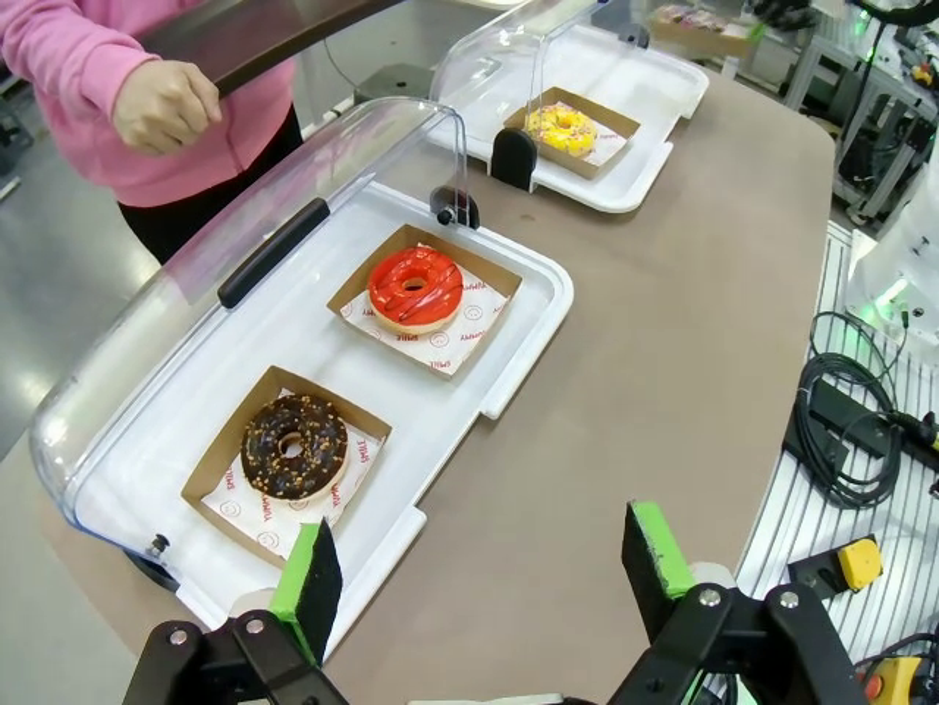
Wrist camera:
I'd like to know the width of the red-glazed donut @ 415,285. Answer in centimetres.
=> About 8.9 cm, judging by the image.
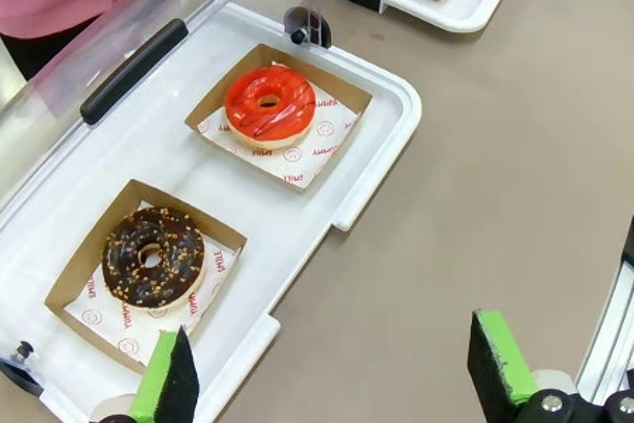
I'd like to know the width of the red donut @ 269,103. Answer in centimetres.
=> About 8.9 cm, judging by the image.
